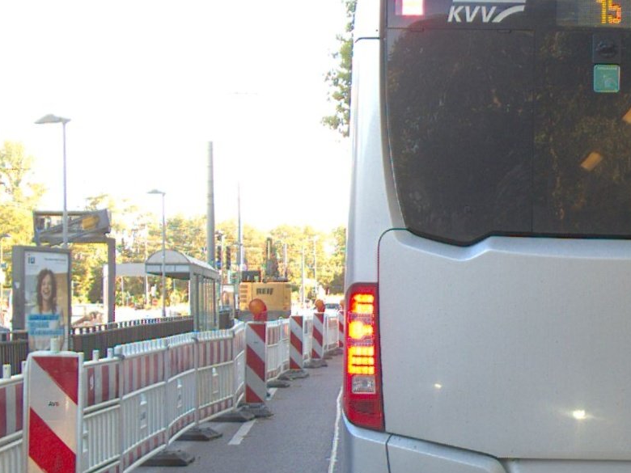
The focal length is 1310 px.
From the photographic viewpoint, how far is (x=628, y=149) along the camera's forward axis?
242 inches

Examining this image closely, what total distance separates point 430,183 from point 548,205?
582 millimetres

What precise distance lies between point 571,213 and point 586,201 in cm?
9

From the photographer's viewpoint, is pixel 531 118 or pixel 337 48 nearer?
pixel 531 118

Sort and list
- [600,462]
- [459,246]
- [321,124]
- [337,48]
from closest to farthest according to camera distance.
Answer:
[600,462]
[459,246]
[321,124]
[337,48]

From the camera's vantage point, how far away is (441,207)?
6.23 metres

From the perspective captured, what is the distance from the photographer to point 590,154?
6.20 m

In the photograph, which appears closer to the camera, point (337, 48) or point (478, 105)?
point (478, 105)

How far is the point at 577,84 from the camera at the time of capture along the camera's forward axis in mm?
6200

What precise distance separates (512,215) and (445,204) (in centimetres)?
32

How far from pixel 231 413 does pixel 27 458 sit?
31.1 feet

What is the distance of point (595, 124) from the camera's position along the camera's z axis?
6180 millimetres

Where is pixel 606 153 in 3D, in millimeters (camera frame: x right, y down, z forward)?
(1400, -386, 6203)

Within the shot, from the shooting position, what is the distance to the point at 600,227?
6.16 m

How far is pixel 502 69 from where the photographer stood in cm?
625

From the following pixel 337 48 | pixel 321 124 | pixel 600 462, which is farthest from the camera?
pixel 337 48

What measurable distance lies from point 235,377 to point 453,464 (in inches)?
416

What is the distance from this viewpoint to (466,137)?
246 inches

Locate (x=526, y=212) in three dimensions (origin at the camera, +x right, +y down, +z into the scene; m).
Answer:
(1.00, -0.11, 6.14)

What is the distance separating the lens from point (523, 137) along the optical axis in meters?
6.20

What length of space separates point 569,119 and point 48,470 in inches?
128

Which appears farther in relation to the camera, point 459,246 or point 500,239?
point 459,246

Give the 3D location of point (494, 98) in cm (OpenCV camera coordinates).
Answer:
(86, -63, 624)
